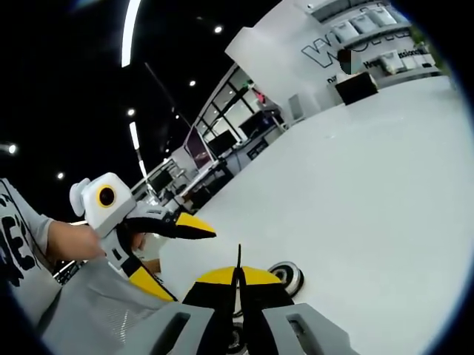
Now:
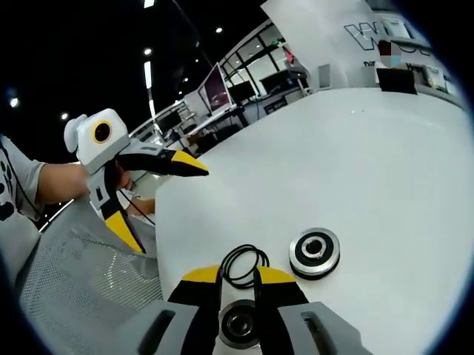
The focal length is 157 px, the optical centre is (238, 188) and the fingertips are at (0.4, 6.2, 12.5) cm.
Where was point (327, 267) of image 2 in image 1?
[290, 289]
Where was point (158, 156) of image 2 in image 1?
[163, 220]
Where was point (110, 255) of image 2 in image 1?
[124, 313]
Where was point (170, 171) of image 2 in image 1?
[178, 235]
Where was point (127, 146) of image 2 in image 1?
[133, 209]
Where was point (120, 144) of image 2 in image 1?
[126, 208]
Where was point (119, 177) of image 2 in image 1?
[131, 239]
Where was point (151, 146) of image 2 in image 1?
[155, 208]
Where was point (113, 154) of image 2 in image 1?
[121, 218]
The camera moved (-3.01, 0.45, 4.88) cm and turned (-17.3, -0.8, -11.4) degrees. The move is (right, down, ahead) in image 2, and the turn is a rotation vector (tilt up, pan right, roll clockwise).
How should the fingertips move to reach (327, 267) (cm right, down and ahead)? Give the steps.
Same point in image 1: (290, 289)
Lens distortion: too large to triangulate
Estimated depth: about 8.9 cm
Right of the camera: about 6.4 cm
Down from the camera: about 5.7 cm
Offset = (right, down, depth) - fingertips = (6.4, 5.7, 8.9) - (0.4, 6.2, 12.5) = (6.0, -0.5, -3.6) cm
Would the fingertips close on that exact spot? no
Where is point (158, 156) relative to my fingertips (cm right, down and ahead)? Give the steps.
Same point in image 1: (163, 220)
Lens distortion: too large to triangulate
Estimated depth: about 16.9 cm
Right of the camera: about -9.5 cm
Down from the camera: about -3.9 cm
Offset = (right, down, depth) - fingertips = (-9.5, -3.9, 16.9) - (0.4, 6.2, 12.5) = (-9.9, -10.1, 4.4) cm
Would the fingertips close on that exact spot? no
